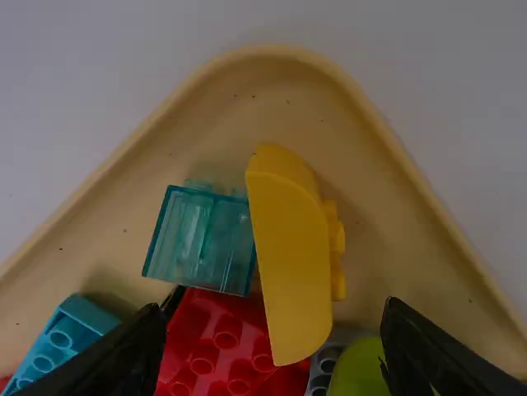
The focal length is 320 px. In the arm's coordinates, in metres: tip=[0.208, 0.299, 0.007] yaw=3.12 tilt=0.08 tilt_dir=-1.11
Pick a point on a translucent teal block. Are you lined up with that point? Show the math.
Translucent teal block: at (202, 245)
Where the gripper would land: (272, 311)
Error right in the picture ≈ -0.022 m
Error up in the picture ≈ 0.016 m
Picture right, in the arm's axes = (cos(yaw), sin(yaw)) = (cos(3.12), sin(3.12)) = (-1.000, 0.022)
Picture up, in the arm's axes = (-sin(yaw), cos(yaw)) = (-0.022, -1.000)
Move = error right * picture right + error up * picture up = -0.022 * (-1.000, 0.022) + 0.016 * (-0.022, -1.000) = (0.022, -0.016) m
Goal = tip + move = (0.208, 0.299) + (0.022, -0.016) = (0.230, 0.283) m
Distance to move = sqrt(0.022^2 + (-0.016)^2) = 0.027 m
Lined up (within 0.02 m)? 0.027 >= 0.02, so no
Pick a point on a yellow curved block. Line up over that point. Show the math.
Yellow curved block: at (297, 227)
Where the gripper would land: (272, 311)
Error right in the picture ≈ 0.006 m
Error up in the picture ≈ 0.027 m
Picture right, in the arm's axes = (cos(yaw), sin(yaw)) = (cos(3.12), sin(3.12)) = (-1.000, 0.022)
Picture up, in the arm's axes = (-sin(yaw), cos(yaw)) = (-0.022, -1.000)
Move = error right * picture right + error up * picture up = 0.006 * (-1.000, 0.022) + 0.027 * (-0.022, -1.000) = (-0.007, -0.027) m
Goal = tip + move = (0.208, 0.299) + (-0.007, -0.027) = (0.201, 0.272) m
Distance to move = sqrt((-0.007)^2 + (-0.027)^2) = 0.028 m
Lined up before the move (within 0.02 m)? 0.028 >= 0.02, so no
